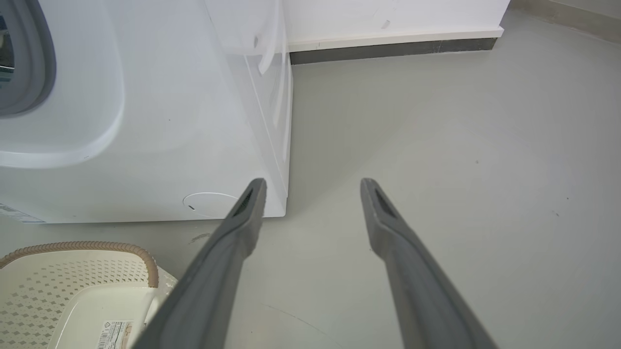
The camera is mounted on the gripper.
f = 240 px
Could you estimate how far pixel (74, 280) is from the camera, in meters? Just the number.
0.411
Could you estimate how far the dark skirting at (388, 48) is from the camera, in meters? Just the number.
0.776
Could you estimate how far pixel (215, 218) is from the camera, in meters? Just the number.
0.474
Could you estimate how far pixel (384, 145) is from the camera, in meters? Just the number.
0.589
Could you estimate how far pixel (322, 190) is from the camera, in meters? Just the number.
0.533
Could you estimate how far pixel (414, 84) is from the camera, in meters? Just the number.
0.709
